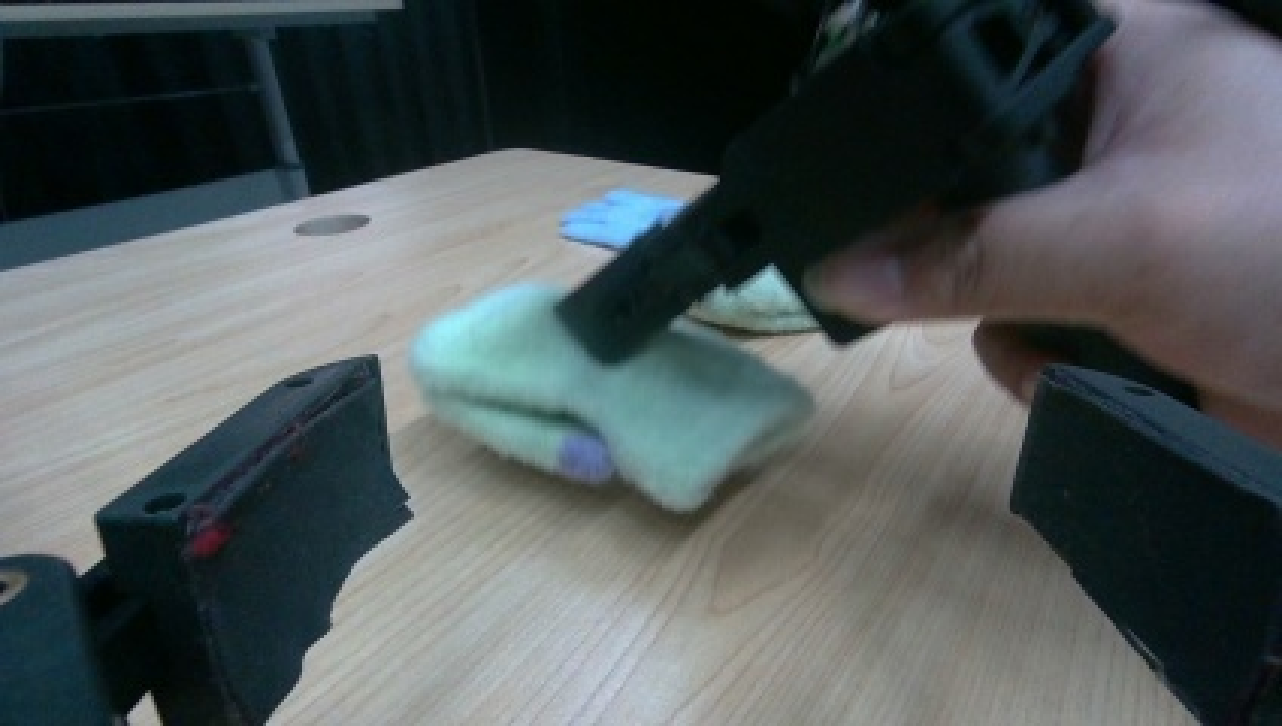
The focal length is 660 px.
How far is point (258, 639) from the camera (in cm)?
6.7
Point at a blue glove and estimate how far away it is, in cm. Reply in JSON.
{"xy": [606, 222], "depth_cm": 41.9}
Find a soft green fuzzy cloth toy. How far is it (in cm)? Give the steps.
Pixel: (666, 418)
Edge pixels: (418, 338), (783, 446)
Apparent size = √((783 − 418)² + (446 − 338)²) = 381 px
Actual size ≈ 11.3 cm
Depth = focal length × actual size ÷ apparent size = 660 × 11.3 ÷ 381 = 19.6 cm
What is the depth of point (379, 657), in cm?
15.5
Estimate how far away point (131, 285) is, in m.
0.37
